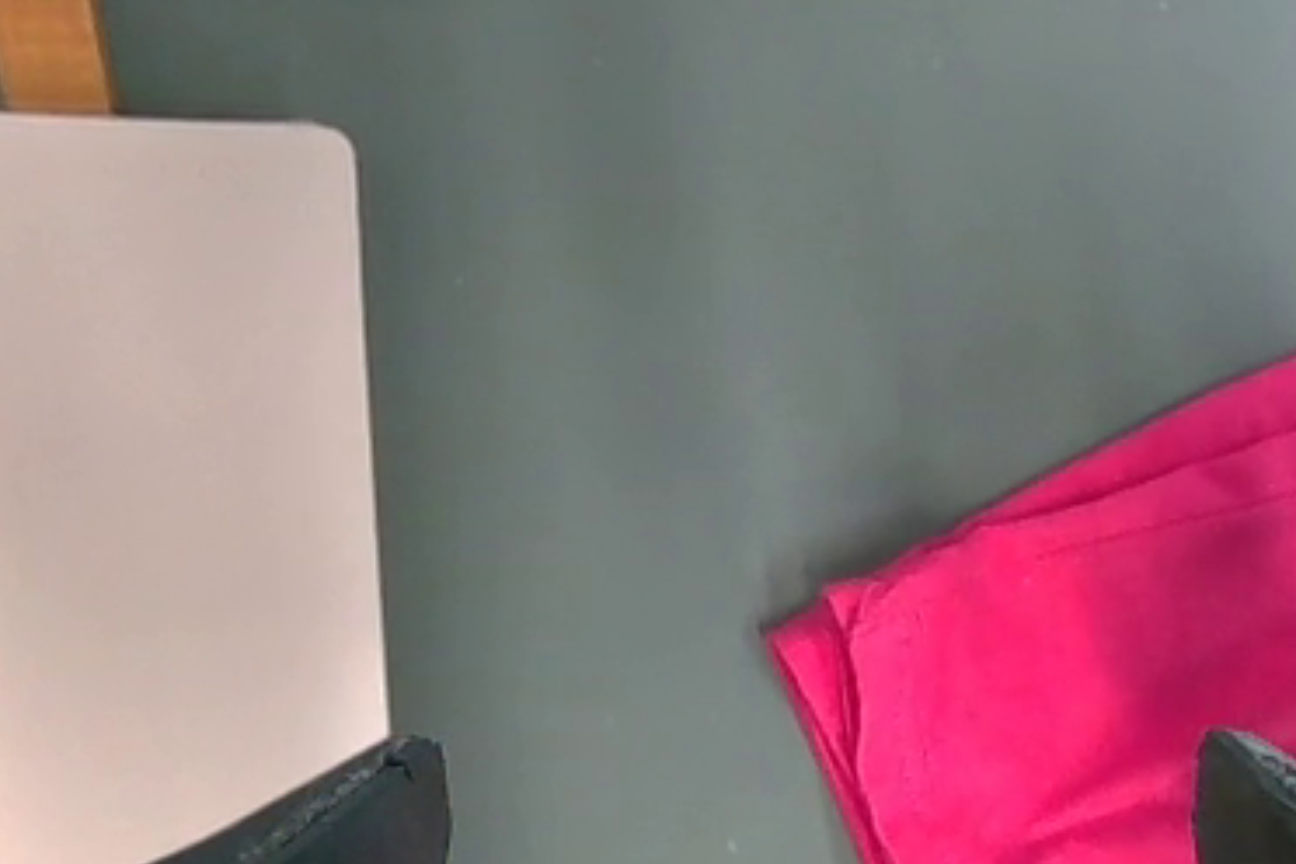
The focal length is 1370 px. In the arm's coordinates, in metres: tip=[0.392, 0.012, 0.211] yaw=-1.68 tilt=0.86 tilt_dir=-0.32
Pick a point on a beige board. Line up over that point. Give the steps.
Beige board: pixel (26, 513)
Going straight down, the gripper lands at: (638, 644)
Offset right in the picture: about -0.125 m
Offset up in the picture: about 0.031 m
Picture right, in the arm's axes = (cos(yaw), sin(yaw)) = (cos(-1.68), sin(-1.68)) = (-0.109, -0.994)
Picture up, in the arm's axes = (-sin(yaw), cos(yaw)) = (0.994, -0.109)
Move = offset right * picture right + offset up * picture up = -0.125 * (-0.109, -0.994) + 0.031 * (0.994, -0.109) = (0.044, 0.121) m
Goal = tip + move = (0.392, 0.012) + (0.044, 0.121) = (0.436, 0.133) m
Distance to move = sqrt(0.044^2 + 0.121^2) = 0.129 m
Lined up before moving (within 0.02 m)? 0.129 >= 0.02, so no
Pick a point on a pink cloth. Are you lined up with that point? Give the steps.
Pink cloth: pixel (1255, 566)
Going straight down, the gripper lands at: (638, 644)
Offset right in the picture: about 0.165 m
Offset up in the picture: about 0.018 m
Picture right, in the arm's axes = (cos(yaw), sin(yaw)) = (cos(-1.68), sin(-1.68)) = (-0.109, -0.994)
Picture up, in the arm's axes = (-sin(yaw), cos(yaw)) = (0.994, -0.109)
Move = offset right * picture right + offset up * picture up = 0.165 * (-0.109, -0.994) + 0.018 * (0.994, -0.109) = (0.000, -0.166) m
Goal = tip + move = (0.392, 0.012) + (0.000, -0.166) = (0.392, -0.154) m
Distance to move = sqrt(0.000^2 + (-0.166)^2) = 0.166 m
Lined up (within 0.02 m)? 0.166 >= 0.02, so no
